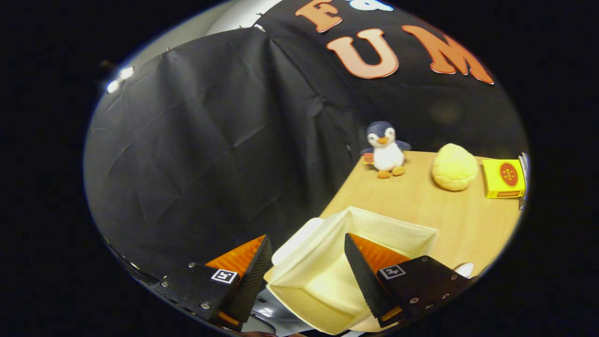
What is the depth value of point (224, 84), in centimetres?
53.2cm
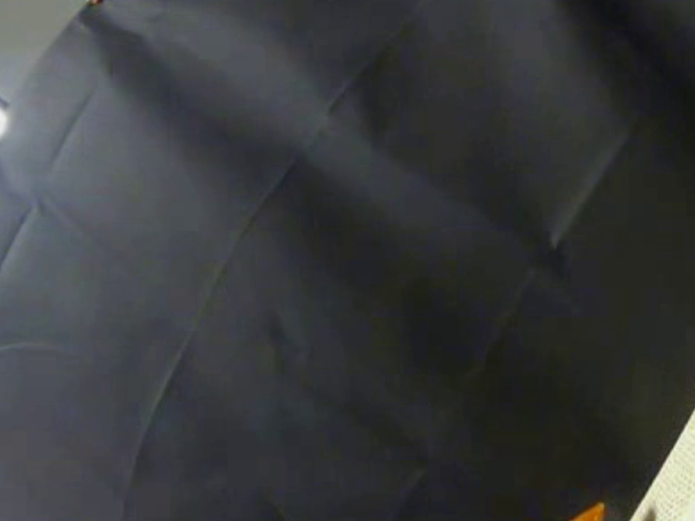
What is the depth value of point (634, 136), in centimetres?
67.8cm
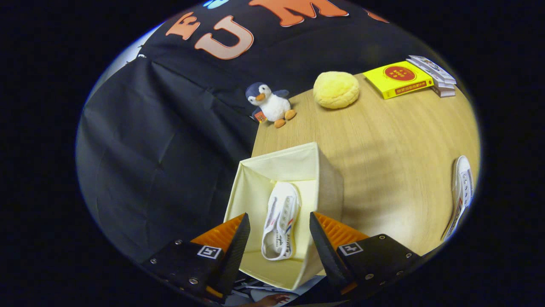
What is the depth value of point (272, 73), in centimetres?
58.4cm
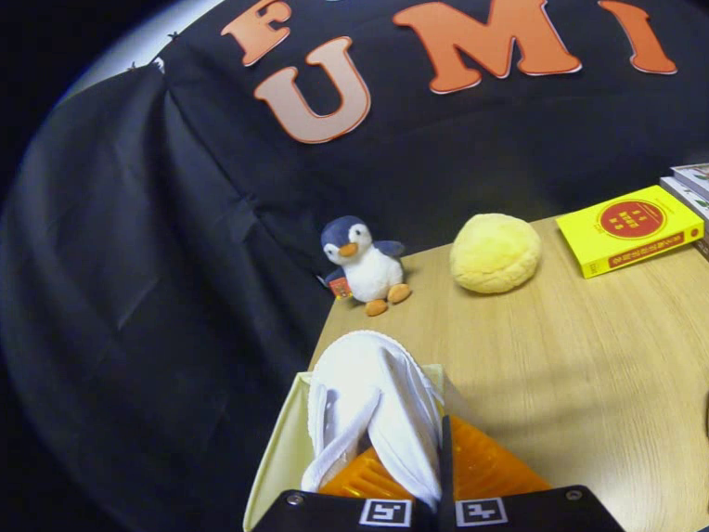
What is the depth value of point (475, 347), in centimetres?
41.8cm
